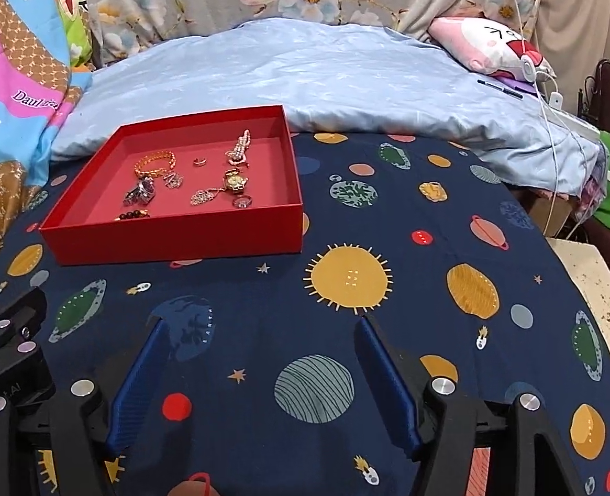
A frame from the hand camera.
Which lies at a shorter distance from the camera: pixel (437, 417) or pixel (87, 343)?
pixel (437, 417)
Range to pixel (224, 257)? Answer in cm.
26.9cm
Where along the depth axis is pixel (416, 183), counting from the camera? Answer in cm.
36.3cm
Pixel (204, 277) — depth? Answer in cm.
25.3cm
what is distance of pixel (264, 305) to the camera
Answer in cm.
23.6cm
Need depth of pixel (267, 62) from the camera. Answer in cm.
67.3cm
